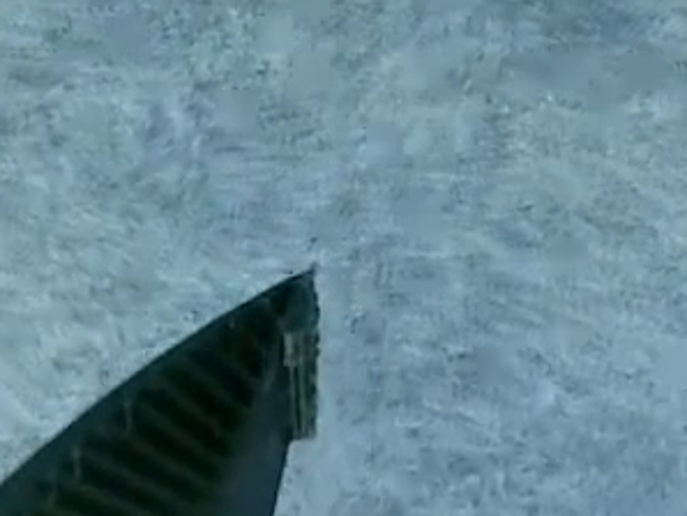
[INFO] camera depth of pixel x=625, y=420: 18 centimeters
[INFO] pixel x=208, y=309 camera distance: 19 centimeters
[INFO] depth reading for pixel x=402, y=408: 19 centimeters
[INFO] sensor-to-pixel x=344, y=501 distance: 19 centimeters
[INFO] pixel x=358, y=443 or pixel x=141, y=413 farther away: pixel x=358, y=443
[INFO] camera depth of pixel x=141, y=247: 19 centimeters
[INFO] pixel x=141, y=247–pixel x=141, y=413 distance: 8 centimeters
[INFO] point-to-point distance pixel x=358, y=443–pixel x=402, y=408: 1 centimeter
